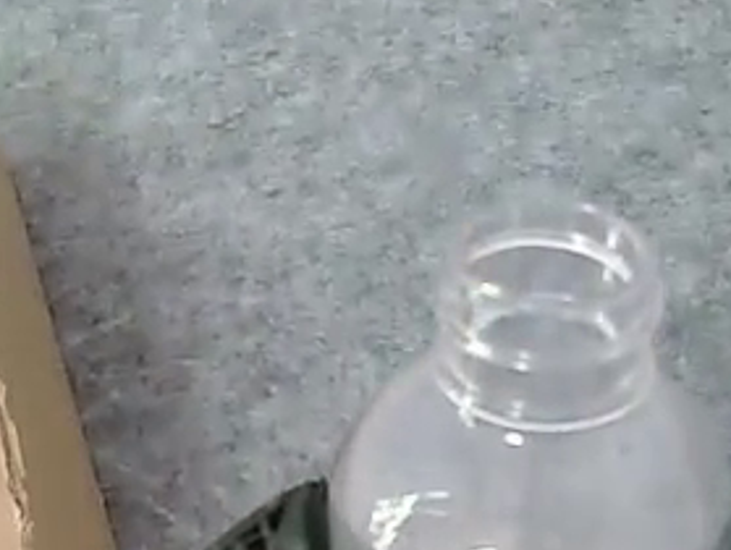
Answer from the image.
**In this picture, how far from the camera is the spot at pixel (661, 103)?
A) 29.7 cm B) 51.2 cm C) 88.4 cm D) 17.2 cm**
A

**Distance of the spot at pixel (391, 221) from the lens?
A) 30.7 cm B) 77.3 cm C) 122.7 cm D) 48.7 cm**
A

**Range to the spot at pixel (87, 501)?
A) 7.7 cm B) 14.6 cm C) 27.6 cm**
C

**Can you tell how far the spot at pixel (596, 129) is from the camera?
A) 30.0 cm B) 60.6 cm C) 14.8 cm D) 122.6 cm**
A

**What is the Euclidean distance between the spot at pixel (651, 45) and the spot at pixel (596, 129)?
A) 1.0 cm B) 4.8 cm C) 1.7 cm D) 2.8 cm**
D

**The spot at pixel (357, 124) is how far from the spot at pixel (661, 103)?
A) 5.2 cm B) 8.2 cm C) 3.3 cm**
B

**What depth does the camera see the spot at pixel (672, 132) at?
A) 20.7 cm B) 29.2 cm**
B

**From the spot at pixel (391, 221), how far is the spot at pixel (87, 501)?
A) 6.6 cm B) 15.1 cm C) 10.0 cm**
C

